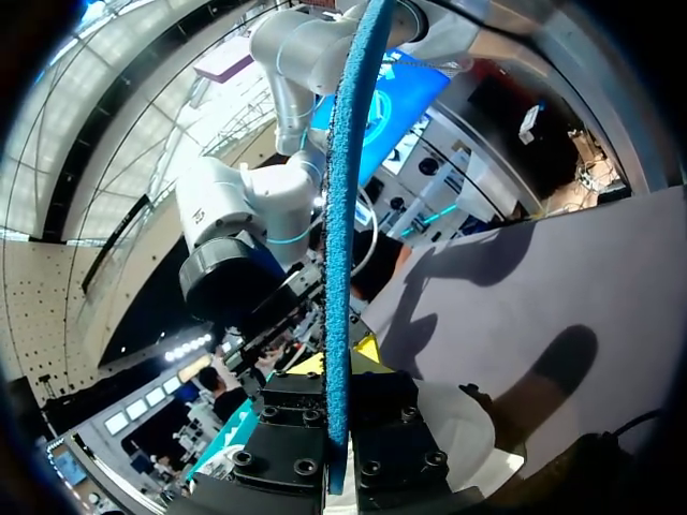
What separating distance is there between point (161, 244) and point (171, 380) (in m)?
3.650

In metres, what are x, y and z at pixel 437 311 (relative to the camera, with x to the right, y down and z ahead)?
(0.182, 0.093, 0.398)

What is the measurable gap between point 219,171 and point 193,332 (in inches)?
255.31

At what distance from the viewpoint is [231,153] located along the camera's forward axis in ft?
16.990

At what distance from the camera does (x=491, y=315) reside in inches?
9.79

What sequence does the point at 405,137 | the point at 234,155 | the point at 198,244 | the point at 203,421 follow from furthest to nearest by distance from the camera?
the point at 234,155, the point at 203,421, the point at 405,137, the point at 198,244

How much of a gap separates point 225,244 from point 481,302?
1.089 ft

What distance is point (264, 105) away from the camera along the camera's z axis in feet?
15.159

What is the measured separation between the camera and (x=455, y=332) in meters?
0.299

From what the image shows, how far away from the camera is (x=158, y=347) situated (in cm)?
435.2

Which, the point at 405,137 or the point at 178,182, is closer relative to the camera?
the point at 178,182

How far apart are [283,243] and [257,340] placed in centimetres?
18.8

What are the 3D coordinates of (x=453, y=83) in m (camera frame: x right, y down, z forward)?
(0.815, -1.307, 1.107)

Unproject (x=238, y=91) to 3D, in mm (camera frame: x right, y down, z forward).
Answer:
(-2483, -4152, 3918)

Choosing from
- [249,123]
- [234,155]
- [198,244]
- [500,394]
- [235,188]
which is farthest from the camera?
[234,155]

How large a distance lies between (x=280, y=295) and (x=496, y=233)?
415 millimetres

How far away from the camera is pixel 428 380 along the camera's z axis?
26.8 cm

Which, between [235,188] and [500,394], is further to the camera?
[235,188]

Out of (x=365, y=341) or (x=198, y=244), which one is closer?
(x=365, y=341)

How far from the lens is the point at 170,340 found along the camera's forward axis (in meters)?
4.607

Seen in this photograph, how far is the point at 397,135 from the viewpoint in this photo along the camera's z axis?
4.186 ft

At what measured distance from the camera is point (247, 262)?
145 millimetres

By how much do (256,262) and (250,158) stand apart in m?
6.362
